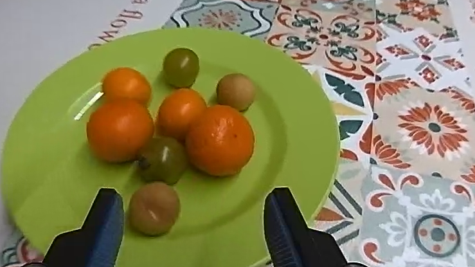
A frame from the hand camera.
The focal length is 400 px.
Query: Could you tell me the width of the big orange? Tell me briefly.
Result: Width-wise, the big orange comes in at 4.2 centimeters.
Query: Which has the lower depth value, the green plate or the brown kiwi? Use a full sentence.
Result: Comparing the green plate and the brown kiwi, the smaller distance from the camera belongs to the brown kiwi.
